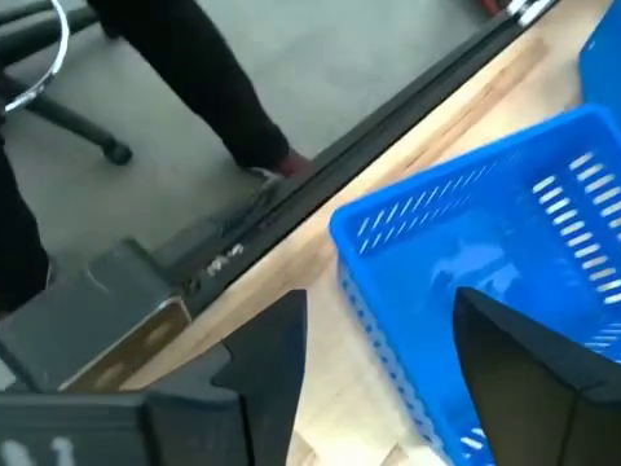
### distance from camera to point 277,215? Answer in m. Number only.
0.22

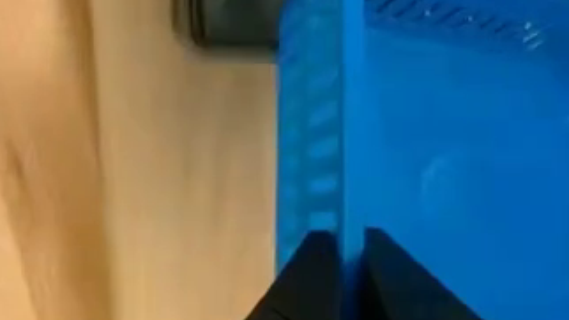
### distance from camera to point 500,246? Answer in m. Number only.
0.19

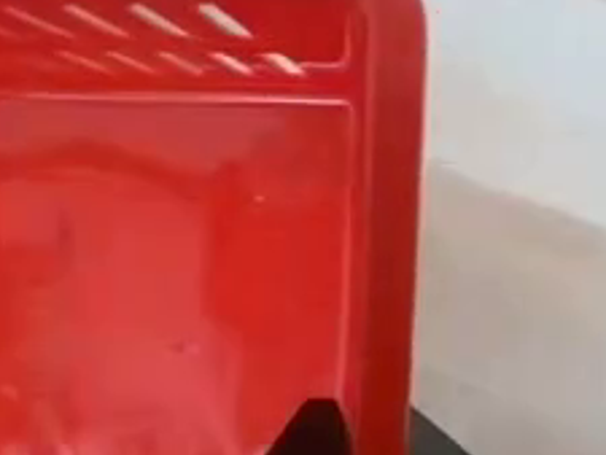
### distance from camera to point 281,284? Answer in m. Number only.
0.16

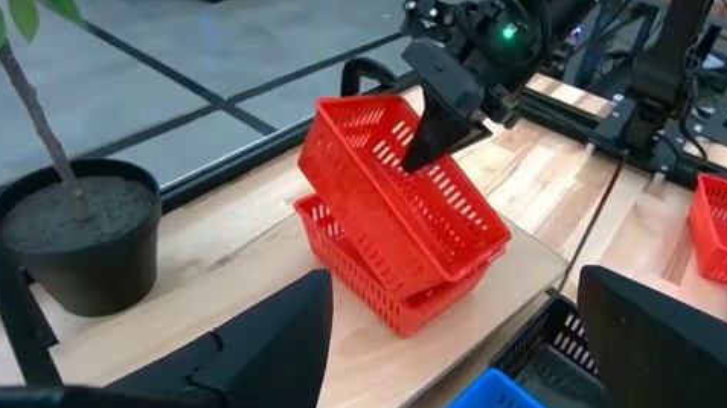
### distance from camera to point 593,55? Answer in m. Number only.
2.51

